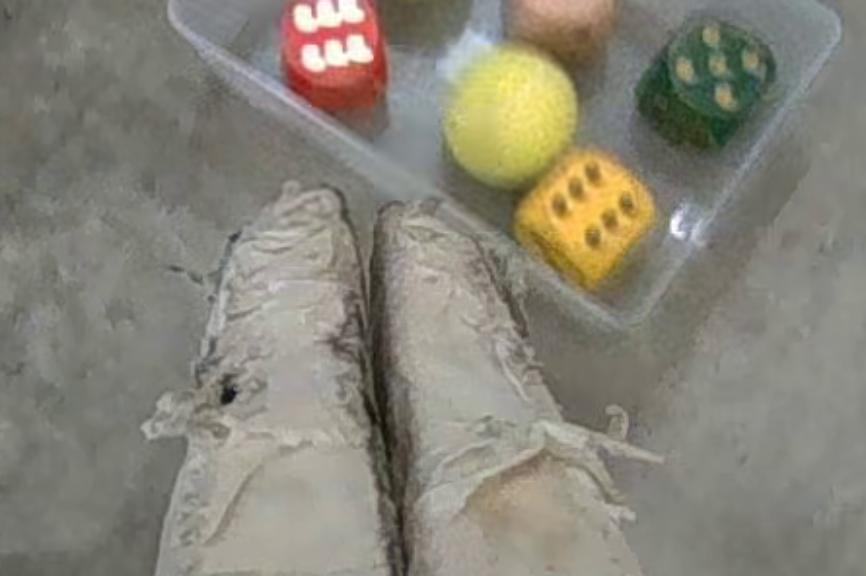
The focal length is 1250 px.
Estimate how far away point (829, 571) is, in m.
0.577
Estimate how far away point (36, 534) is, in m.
0.616
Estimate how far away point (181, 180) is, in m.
0.641
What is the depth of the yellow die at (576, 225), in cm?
56.8
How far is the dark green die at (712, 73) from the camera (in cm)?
55.9
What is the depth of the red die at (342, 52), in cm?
59.5
